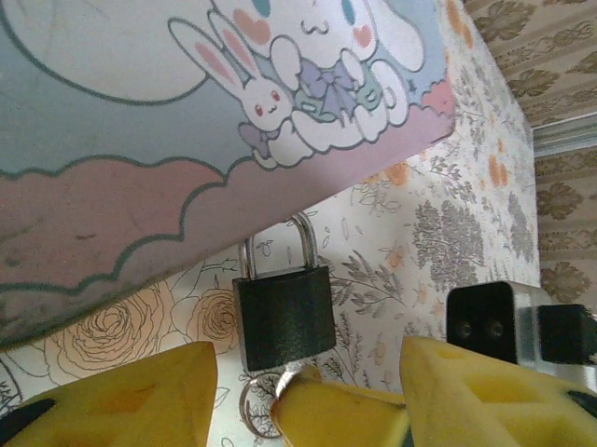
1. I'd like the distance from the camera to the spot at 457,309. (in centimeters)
Looks like 17.9 cm.
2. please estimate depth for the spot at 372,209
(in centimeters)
That's 23.6 cm.
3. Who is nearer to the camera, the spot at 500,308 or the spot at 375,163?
Closer: the spot at 375,163
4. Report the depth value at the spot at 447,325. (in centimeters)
It's about 18.3 cm away.
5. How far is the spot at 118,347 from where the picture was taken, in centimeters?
Estimated at 11.8 cm.
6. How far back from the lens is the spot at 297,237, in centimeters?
About 18.3 cm from the camera.
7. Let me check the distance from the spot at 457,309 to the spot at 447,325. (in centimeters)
1.0 cm or so.
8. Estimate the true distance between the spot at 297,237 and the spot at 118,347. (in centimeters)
They're about 9.3 cm apart.
